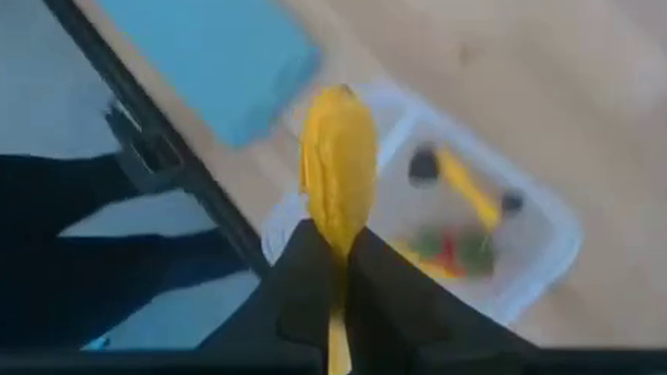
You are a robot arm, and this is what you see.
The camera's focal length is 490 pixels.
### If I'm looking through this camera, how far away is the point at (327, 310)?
~6.7 cm

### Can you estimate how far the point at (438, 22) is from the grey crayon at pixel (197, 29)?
grey crayon not found

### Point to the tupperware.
(465, 216)

